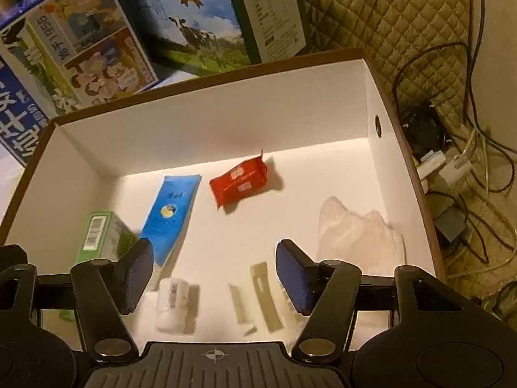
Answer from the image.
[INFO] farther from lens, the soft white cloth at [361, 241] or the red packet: The red packet
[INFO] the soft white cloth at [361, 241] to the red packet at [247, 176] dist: 5 inches
